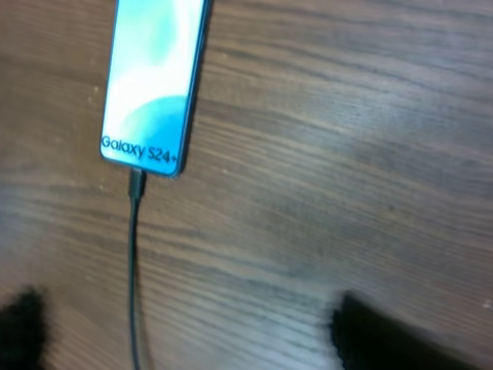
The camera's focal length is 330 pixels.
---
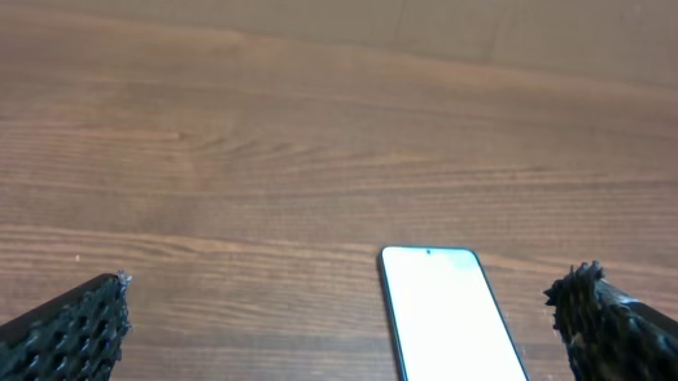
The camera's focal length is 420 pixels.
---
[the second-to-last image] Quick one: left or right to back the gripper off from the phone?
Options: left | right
right
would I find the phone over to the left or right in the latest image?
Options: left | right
right
